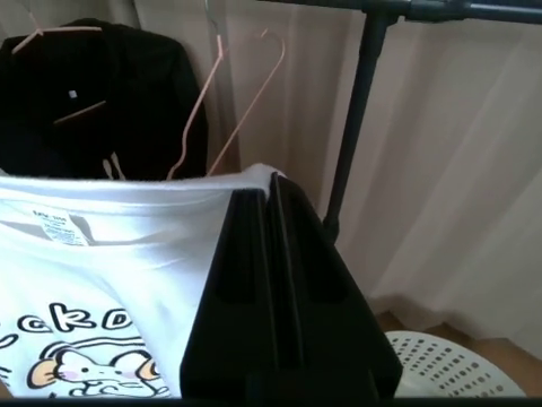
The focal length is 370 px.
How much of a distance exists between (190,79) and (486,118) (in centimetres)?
54.4

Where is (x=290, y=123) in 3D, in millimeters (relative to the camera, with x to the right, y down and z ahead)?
(41, -178, 824)

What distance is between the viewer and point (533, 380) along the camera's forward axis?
125.9 centimetres

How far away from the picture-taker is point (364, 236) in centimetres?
106.6

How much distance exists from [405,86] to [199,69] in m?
0.406

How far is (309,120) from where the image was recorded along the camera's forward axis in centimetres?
78.0

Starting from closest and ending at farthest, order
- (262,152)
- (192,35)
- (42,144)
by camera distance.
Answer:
(42,144) < (192,35) < (262,152)

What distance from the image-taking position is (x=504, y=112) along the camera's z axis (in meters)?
0.665

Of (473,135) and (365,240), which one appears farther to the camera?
(365,240)

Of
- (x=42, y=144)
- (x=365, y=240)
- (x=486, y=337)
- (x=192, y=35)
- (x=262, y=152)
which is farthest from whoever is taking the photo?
(x=486, y=337)

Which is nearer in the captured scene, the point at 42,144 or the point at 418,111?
the point at 42,144

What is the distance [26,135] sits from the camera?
501mm

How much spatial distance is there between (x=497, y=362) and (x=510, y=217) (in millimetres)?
733

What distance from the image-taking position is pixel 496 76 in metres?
0.611

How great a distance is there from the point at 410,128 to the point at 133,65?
1.765 feet

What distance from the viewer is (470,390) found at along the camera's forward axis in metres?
1.053

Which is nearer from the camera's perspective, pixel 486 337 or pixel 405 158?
pixel 405 158

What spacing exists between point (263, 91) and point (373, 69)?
1.257 ft

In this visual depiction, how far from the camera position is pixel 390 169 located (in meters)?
0.853

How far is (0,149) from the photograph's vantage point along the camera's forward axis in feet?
1.603

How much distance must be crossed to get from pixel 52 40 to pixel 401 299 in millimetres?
1191

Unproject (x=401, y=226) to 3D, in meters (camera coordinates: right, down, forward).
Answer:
(0.320, 0.057, 0.940)

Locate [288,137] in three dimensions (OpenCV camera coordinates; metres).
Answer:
(0.037, -0.153, 0.855)
